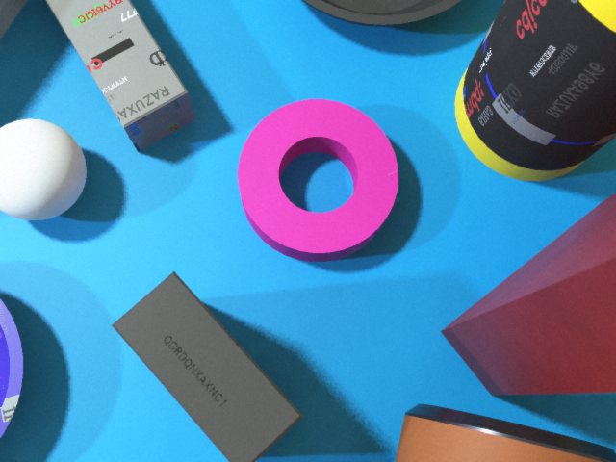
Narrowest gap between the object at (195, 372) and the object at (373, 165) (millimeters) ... 36
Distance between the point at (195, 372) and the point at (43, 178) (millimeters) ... 101
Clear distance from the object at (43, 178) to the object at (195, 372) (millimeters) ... 59
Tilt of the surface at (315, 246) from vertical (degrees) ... 90
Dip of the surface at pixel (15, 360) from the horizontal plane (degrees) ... 0
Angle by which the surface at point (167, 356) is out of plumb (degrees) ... 90
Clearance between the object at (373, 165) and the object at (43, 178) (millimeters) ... 60
